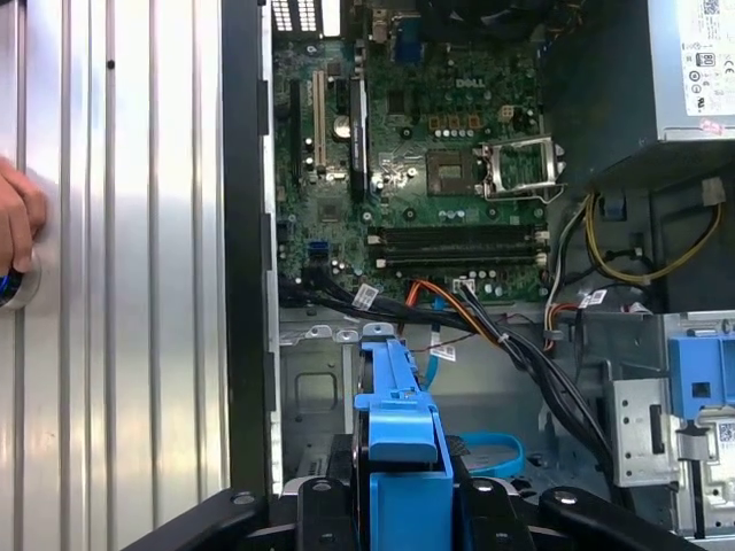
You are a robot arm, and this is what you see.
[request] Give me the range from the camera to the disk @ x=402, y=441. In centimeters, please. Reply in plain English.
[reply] Along the camera's viewing axis, the disk @ x=402, y=441 is 12.2 centimeters out.
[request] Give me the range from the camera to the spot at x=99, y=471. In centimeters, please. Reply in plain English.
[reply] Along the camera's viewing axis, the spot at x=99, y=471 is 40.0 centimeters out.
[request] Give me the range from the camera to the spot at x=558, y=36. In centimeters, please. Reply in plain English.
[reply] Along the camera's viewing axis, the spot at x=558, y=36 is 38.9 centimeters out.
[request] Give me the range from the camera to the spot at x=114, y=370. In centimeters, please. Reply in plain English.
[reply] Along the camera's viewing axis, the spot at x=114, y=370 is 40.7 centimeters out.
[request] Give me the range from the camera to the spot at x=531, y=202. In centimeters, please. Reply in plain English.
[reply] Along the camera's viewing axis, the spot at x=531, y=202 is 41.3 centimeters out.
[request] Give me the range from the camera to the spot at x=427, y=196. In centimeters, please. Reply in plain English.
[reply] Along the camera's viewing axis, the spot at x=427, y=196 is 41.0 centimeters out.
